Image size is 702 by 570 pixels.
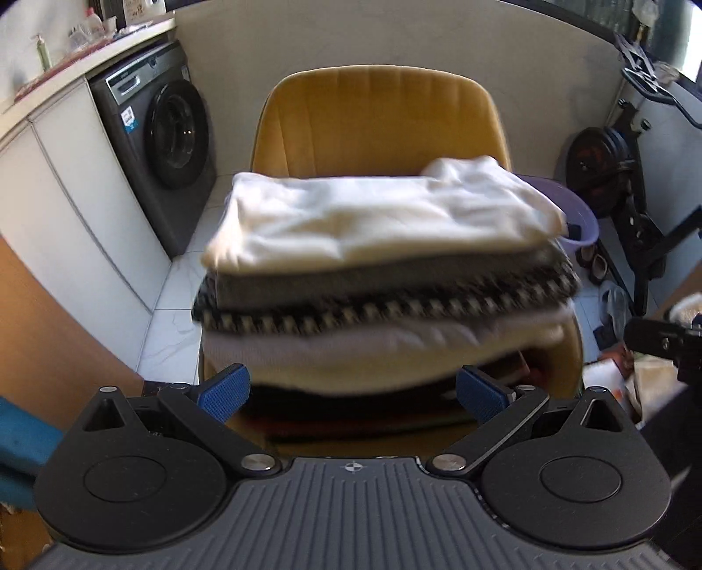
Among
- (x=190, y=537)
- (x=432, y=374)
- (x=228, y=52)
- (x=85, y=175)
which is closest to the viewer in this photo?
(x=190, y=537)

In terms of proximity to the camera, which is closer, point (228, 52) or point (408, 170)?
point (408, 170)

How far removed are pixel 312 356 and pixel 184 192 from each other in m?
1.235

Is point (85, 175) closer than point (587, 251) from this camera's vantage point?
Yes

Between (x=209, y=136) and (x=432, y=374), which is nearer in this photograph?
(x=432, y=374)

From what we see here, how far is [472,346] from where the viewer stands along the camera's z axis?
34.9 centimetres

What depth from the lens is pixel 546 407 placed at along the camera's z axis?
0.264ft

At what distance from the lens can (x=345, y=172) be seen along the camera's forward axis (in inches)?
20.88

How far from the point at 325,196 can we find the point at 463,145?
29.3cm

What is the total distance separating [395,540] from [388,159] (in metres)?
0.548

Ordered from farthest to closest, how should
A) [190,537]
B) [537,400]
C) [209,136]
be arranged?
[209,136] → [537,400] → [190,537]

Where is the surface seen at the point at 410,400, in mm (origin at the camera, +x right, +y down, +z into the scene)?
(73, 141, 393)

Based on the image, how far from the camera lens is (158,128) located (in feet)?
3.147

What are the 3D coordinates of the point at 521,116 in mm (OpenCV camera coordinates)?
(892, -908, 1373)

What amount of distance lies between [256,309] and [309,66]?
134.3 cm

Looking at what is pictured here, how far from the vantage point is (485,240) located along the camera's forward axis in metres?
0.313

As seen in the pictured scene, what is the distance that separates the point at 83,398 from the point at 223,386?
860 millimetres

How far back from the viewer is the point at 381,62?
1198 mm

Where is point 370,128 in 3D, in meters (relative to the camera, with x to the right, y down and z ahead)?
(0.029, -0.264, 0.489)

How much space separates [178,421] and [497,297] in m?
0.343

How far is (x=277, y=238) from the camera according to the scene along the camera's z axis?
327 mm

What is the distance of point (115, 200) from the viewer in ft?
2.759

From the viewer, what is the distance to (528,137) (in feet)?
4.809
